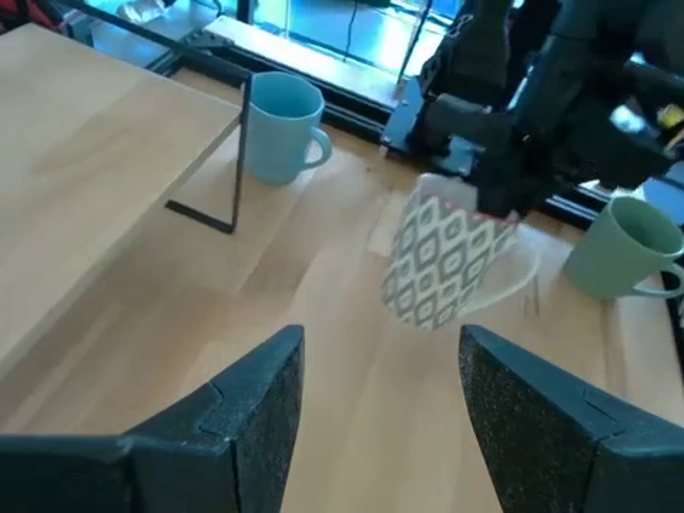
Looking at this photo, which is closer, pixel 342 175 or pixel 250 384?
pixel 250 384

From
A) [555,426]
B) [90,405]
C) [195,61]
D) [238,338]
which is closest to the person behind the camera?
[555,426]

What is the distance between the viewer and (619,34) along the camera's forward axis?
0.270 meters

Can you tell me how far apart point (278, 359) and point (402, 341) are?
380 mm

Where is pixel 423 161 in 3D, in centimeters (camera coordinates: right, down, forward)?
(11.1, -12.9, 63.1)

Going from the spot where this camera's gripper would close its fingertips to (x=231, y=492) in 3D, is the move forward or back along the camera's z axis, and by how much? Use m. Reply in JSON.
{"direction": "back", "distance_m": 0.053}

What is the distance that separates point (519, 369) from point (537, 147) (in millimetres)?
278

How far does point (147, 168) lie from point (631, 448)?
0.316 m

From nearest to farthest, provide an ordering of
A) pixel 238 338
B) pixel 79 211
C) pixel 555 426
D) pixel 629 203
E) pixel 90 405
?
pixel 555 426 < pixel 79 211 < pixel 90 405 < pixel 238 338 < pixel 629 203

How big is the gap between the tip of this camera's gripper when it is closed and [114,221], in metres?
0.226

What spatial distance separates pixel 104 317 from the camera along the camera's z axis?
39.2cm

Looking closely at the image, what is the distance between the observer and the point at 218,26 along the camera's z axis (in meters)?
0.730

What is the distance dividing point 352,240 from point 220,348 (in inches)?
7.73

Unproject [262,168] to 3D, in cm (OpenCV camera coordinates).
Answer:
(-9.0, -9.9, 52.4)

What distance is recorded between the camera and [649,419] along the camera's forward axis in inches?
2.50

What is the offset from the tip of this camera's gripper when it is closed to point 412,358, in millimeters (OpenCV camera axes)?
(58, 77, 331)

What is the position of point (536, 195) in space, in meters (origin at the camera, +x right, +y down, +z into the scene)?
(0.144, -0.045, 0.343)

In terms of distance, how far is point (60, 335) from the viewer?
37.3 centimetres

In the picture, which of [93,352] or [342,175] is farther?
[342,175]

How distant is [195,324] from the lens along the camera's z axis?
0.409 m

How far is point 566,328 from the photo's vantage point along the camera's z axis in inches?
20.22

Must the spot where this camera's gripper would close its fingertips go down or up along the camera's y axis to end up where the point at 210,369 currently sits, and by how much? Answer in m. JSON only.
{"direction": "down", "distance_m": 0.075}

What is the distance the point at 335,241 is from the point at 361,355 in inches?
5.51

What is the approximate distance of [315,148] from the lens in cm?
57.2

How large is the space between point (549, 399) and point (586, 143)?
0.283 m

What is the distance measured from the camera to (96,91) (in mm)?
348

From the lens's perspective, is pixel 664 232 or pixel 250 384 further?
pixel 664 232
